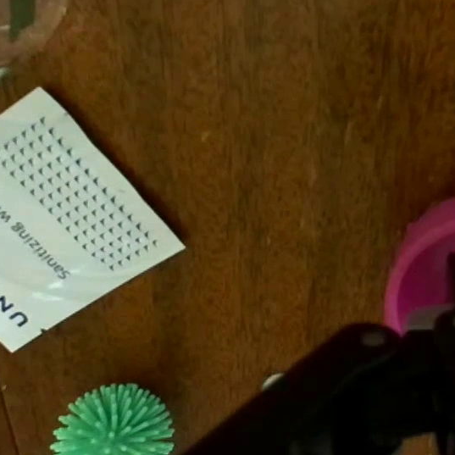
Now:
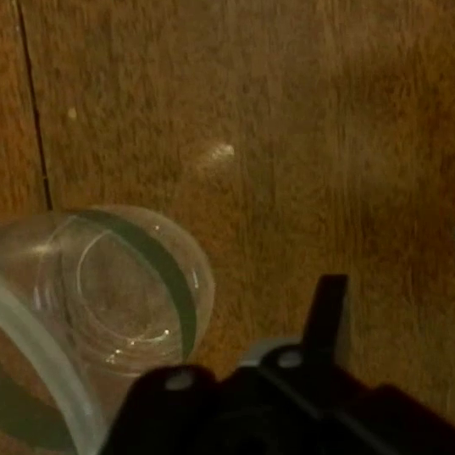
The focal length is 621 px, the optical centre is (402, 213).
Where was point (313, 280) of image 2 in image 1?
out of view
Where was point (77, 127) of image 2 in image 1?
out of view
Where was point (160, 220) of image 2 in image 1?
out of view
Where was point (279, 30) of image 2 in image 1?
out of view
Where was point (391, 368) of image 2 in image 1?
[284, 92]
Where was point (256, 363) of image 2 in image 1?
on the gripper
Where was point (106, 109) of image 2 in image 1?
out of view
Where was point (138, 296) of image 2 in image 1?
out of view
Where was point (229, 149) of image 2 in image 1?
out of view
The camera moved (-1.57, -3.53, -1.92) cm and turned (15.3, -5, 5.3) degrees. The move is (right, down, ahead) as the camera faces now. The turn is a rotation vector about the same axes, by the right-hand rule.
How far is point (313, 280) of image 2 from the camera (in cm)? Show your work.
Same point in image 1: out of view, so can't triangulate
Depth by eye: about 20.5 cm
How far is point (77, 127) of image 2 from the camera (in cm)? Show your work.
Same point in image 1: out of view, so can't triangulate
Depth by eye: about 19.9 cm
